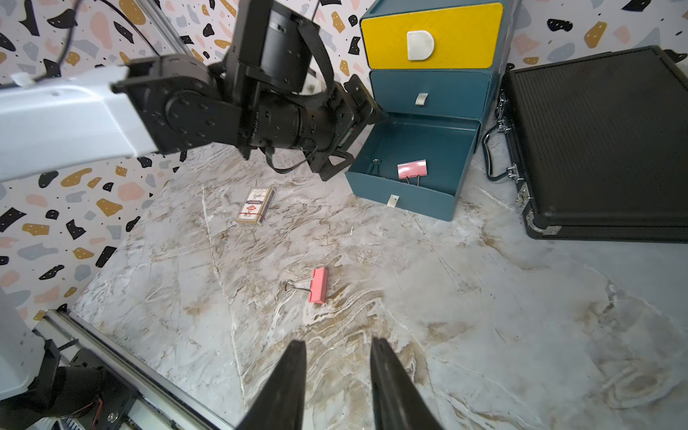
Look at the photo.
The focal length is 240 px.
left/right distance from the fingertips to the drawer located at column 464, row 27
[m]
Right: 0.150 metres.
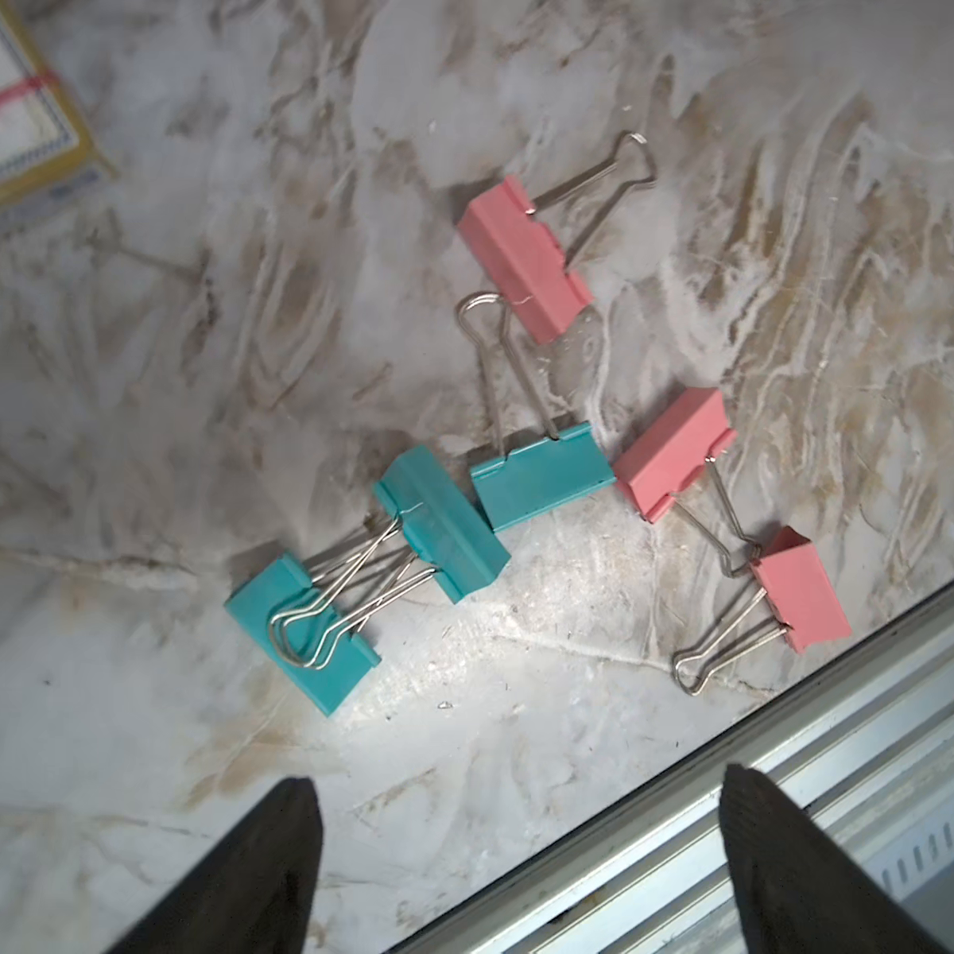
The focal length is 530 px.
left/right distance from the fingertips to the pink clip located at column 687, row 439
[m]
Right: 0.065 metres.
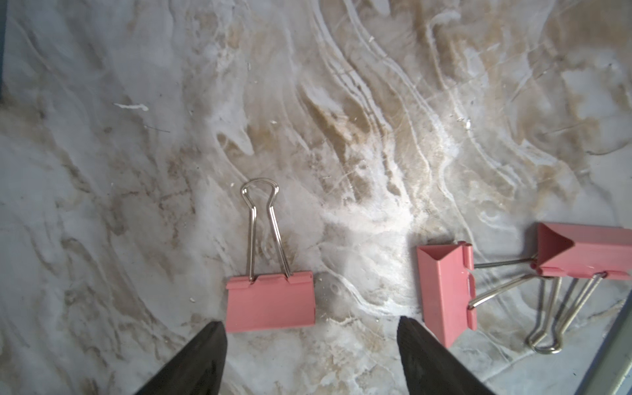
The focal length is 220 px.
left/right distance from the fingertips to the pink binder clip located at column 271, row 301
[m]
Left: 0.023 metres.
